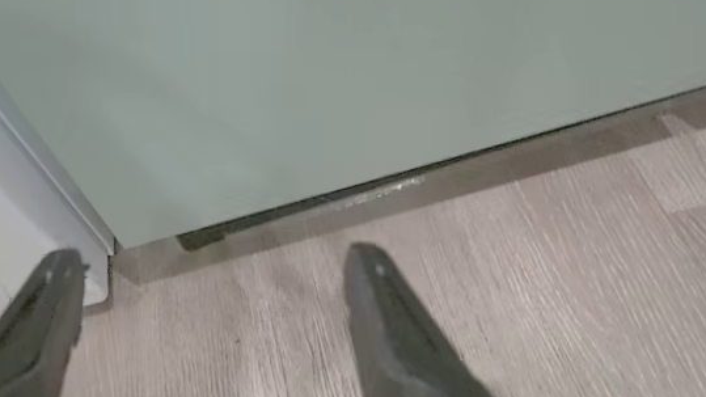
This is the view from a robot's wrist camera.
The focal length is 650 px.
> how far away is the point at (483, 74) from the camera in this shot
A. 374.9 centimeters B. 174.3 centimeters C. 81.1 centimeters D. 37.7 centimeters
D
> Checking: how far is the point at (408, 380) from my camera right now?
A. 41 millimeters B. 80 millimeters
B
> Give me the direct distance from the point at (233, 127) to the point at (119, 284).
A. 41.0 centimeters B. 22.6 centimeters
B
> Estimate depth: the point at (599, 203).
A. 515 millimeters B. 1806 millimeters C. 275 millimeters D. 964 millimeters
A
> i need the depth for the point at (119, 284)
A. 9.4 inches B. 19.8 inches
B
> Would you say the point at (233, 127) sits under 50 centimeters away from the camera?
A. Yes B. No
A
